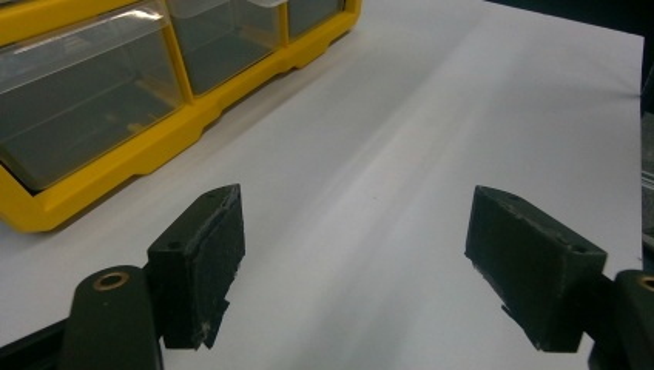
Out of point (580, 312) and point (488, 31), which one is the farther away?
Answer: point (488, 31)
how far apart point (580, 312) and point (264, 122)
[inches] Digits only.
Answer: 10.6
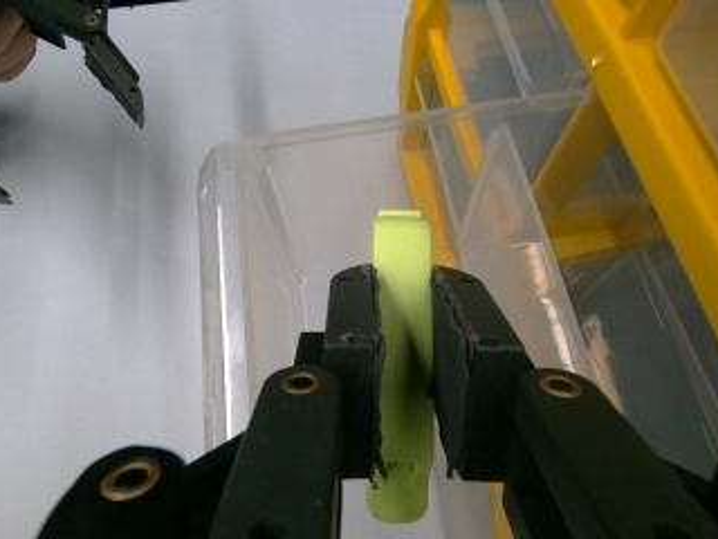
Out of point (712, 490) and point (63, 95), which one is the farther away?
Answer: point (63, 95)
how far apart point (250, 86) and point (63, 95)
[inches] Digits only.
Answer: 5.7
